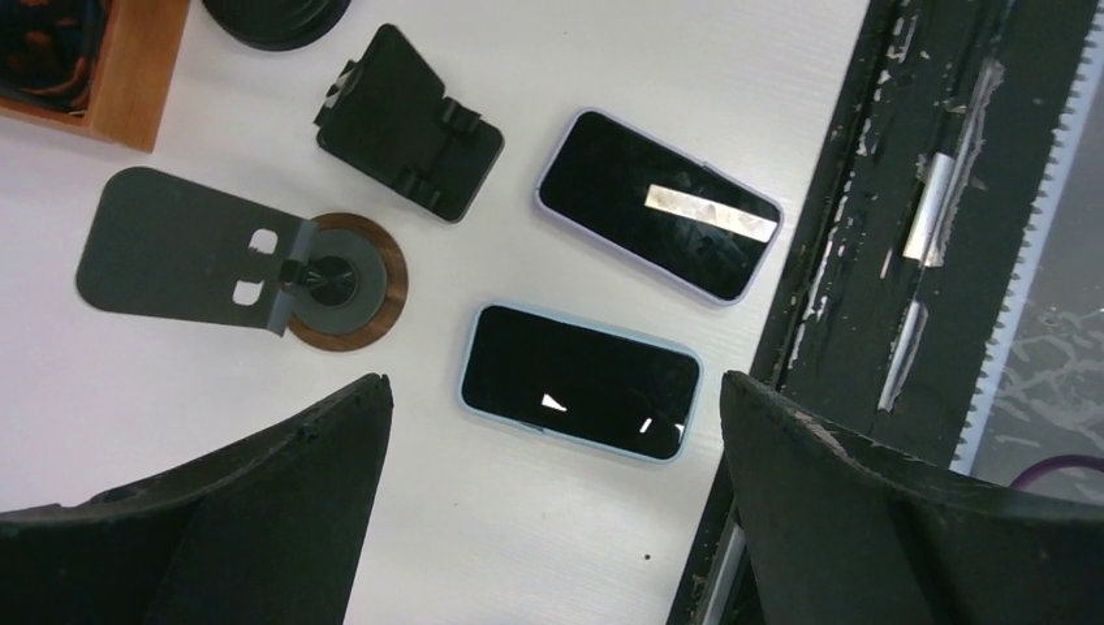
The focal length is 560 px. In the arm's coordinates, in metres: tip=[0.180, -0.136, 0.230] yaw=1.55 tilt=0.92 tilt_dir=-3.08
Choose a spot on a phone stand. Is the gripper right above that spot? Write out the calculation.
Phone stand: at (205, 257)
Where the gripper would land: (591, 353)
Offset right in the picture ≈ -0.187 m
Offset up in the picture ≈ 0.051 m
Picture right, in the arm's axes = (cos(yaw), sin(yaw)) = (cos(1.55), sin(1.55)) = (0.021, 1.000)
Picture up, in the arm's axes = (-sin(yaw), cos(yaw)) = (-1.000, 0.021)
Move = offset right × picture right + offset up × picture up = -0.187 × (0.021, 1.000) + 0.051 × (-1.000, 0.021) = (-0.055, -0.186) m
Goal = tip + move = (0.180, -0.136) + (-0.055, -0.186) = (0.125, -0.322) m
Distance to move = √((-0.055)² + (-0.186)²) = 0.194 m
Lined up (within 0.02 m)? 0.194 ≥ 0.02, so no
